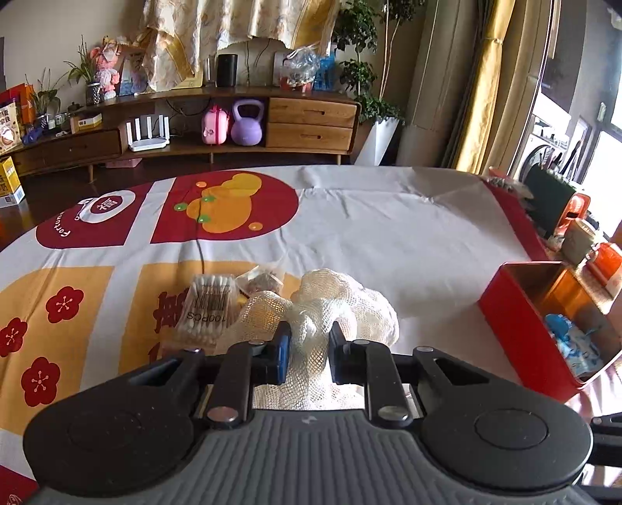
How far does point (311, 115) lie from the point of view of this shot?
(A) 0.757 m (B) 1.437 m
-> (B)
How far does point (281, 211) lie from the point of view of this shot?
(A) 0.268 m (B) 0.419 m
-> (B)
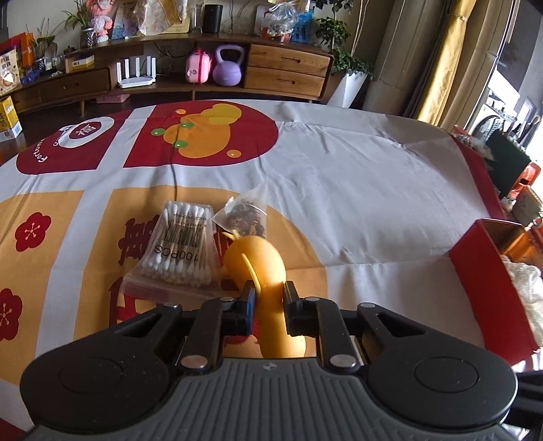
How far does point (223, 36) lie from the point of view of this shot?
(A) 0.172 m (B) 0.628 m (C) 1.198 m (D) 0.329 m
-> (C)
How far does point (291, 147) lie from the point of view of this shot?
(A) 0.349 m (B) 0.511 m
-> (A)
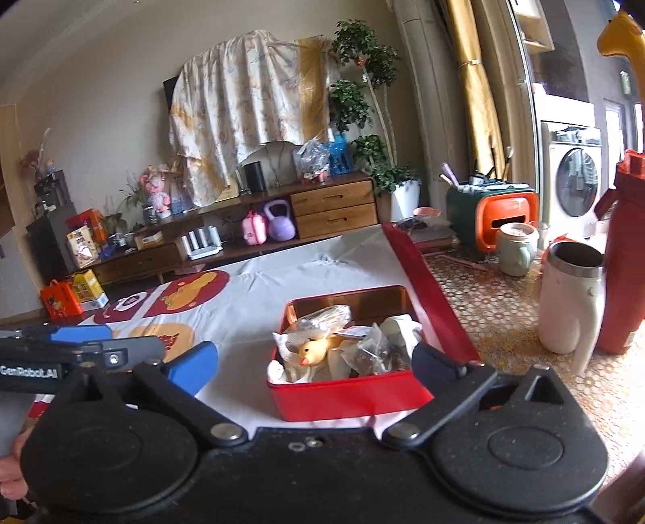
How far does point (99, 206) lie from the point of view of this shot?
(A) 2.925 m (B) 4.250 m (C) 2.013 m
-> (C)
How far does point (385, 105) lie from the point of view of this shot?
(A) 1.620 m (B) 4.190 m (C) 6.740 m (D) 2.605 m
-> (A)
